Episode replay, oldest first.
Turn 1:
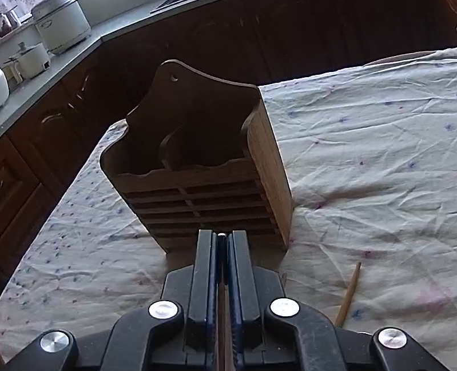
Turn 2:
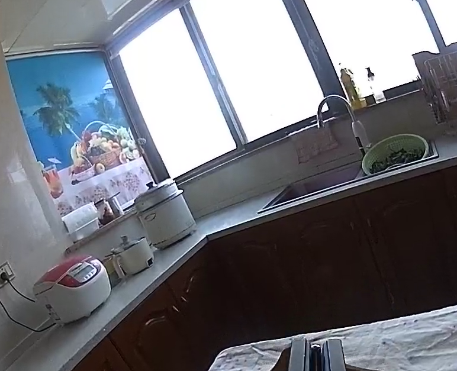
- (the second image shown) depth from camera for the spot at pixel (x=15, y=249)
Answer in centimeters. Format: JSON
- {"value_cm": 146.4}
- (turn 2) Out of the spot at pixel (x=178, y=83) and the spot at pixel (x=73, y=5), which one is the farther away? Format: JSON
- {"value": "spot at pixel (x=178, y=83)"}
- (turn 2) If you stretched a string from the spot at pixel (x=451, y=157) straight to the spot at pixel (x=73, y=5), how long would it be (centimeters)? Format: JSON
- {"value_cm": 209.1}
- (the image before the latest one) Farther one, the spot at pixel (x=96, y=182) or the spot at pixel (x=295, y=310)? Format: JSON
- {"value": "spot at pixel (x=96, y=182)"}
